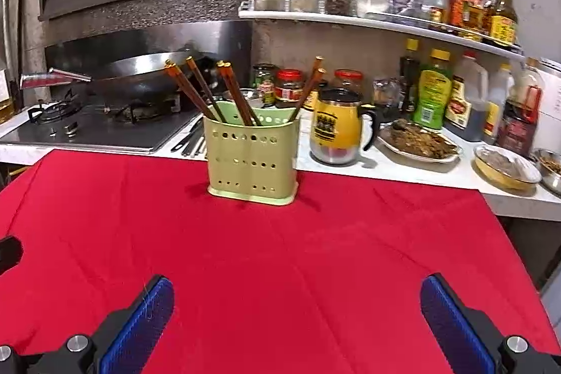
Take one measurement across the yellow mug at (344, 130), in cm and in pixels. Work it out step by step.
Physical size ≈ 14.6 cm
Edges: (340, 164), (349, 90)
Size in pixels = √((349 − 340)² + (164 − 90)²) = 75 px
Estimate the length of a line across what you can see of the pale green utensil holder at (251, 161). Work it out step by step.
Physical size ≈ 13.3 cm
Edges: (207, 152), (295, 155)
Size in pixels = √((295 − 207)² + (155 − 152)²) = 88 px
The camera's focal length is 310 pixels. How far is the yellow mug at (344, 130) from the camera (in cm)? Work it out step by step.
Depth = focal length × physical size / size in pixels = 310 × 14.6 / 75 = 60.3 cm
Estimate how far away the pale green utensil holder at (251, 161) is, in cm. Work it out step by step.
Depth = focal length × physical size / size in pixels = 310 × 13.3 / 88 = 46.9 cm
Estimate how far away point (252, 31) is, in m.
0.83
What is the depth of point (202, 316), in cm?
29.9
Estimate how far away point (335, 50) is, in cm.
83.8
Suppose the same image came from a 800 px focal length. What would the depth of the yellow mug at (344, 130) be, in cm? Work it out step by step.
Depth = focal length × physical size / size in pixels = 800 × 14.6 / 75 = 155.7 cm
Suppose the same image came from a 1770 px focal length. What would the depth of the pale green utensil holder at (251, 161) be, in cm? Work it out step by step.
Depth = focal length × physical size / size in pixels = 1770 × 13.3 / 88 = 267.5 cm
